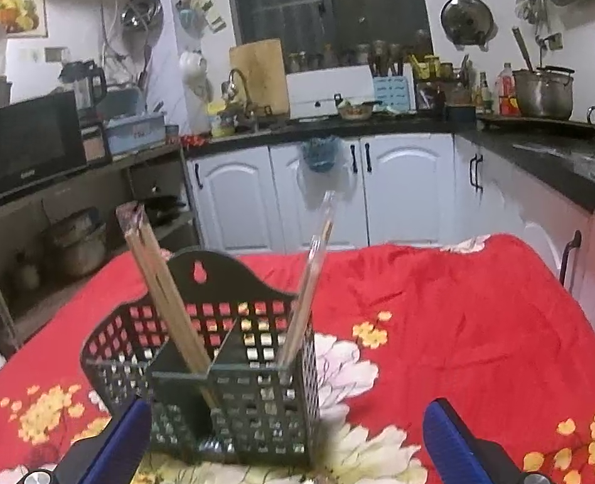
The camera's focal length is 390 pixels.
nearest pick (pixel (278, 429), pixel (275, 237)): Pixel (278, 429)
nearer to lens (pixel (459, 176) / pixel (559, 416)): Pixel (559, 416)
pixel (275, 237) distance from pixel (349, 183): 0.5 meters
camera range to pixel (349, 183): 1.7 meters
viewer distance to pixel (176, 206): 1.8 meters
